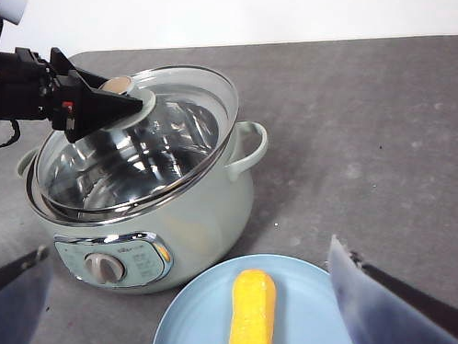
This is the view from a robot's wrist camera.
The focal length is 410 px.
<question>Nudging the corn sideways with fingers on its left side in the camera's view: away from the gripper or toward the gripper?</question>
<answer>Away from the gripper</answer>
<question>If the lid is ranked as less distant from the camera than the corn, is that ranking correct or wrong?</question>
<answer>Wrong</answer>
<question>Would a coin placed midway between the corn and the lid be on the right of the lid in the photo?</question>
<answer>Yes</answer>
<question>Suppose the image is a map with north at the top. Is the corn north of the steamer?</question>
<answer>No</answer>
